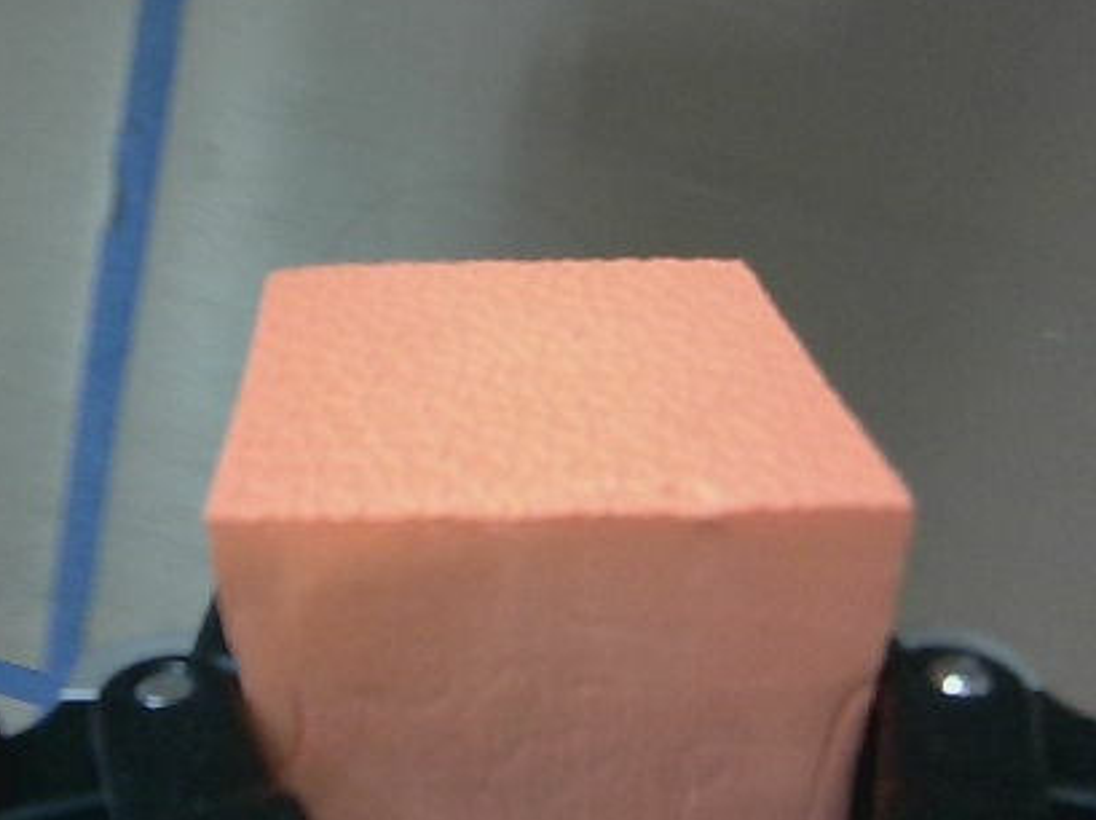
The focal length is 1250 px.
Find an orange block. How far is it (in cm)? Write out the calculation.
Position in the image: (558, 531)
Endpoints: (218, 582), (899, 582)
Size in pixels = 899 − 218 = 681 px
Real size ≈ 5.9 cm
Distance from the camera = focal length × real size ÷ size in pixels = 1250 × 5.9 ÷ 681 = 10.8 cm
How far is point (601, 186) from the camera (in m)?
0.258
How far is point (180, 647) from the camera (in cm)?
30.8
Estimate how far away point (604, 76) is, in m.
0.252
